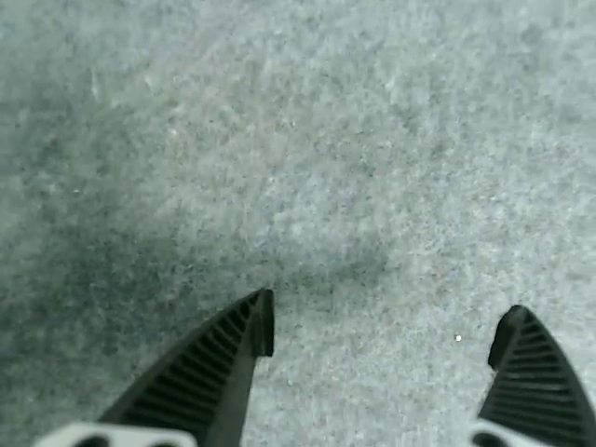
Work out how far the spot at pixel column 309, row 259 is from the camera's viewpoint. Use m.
0.158
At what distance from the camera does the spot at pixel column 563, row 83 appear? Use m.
0.163
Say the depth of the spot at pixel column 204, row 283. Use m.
0.157
